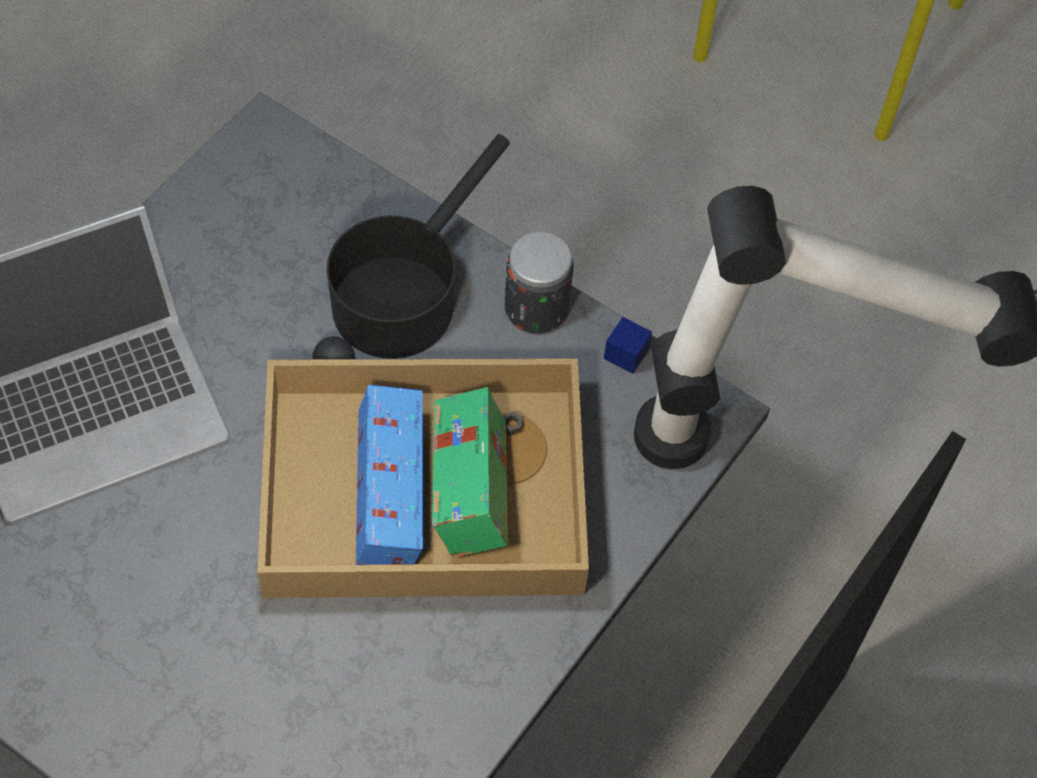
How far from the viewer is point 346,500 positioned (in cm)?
235.3

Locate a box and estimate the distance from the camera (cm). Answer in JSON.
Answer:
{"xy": [389, 477], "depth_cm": 228.9}

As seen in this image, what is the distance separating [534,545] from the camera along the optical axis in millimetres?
2331

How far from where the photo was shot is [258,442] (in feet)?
7.86

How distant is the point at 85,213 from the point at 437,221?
1080 mm

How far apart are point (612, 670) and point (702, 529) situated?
29.5 centimetres

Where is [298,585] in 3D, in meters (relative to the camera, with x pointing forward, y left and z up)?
(2.255, 0.269, -0.241)

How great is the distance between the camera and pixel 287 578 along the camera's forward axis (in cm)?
223.7

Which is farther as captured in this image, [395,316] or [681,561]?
[681,561]

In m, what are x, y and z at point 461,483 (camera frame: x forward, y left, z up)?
(2.252, 0.069, -0.116)

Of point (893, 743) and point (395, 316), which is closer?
point (395, 316)

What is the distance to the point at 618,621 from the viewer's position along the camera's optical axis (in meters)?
2.95

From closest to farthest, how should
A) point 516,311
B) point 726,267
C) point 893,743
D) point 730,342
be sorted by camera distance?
point 726,267 < point 516,311 < point 893,743 < point 730,342

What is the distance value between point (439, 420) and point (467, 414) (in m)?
0.04

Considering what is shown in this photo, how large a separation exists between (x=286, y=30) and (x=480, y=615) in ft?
5.38

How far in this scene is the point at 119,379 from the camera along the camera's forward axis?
95.27 inches

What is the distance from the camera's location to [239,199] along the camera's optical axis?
2.59 m

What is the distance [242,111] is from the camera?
267.0 cm

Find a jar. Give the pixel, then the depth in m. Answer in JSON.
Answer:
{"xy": [538, 282], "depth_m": 2.390}
